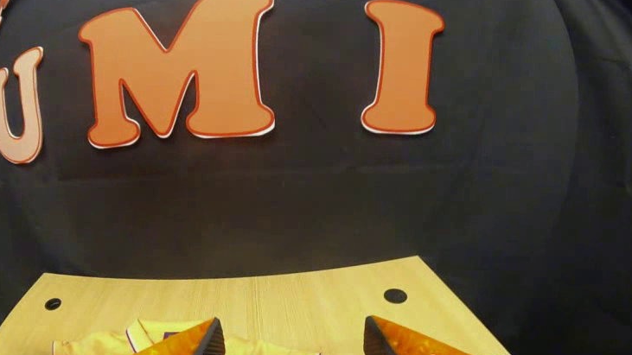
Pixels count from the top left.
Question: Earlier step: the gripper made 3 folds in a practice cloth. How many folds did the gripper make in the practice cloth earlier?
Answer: The gripper made 3 folds in the practice cloth.

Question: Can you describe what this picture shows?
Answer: A yellow collared garment lies on a light wooden table between two orange gripper fingers, with large orange letters on a black cloth backdrop behind.

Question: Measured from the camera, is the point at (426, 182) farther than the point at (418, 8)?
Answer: Yes.

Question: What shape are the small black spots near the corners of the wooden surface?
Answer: Round or oval

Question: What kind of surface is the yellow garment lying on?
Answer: A light wood-grain tabletop

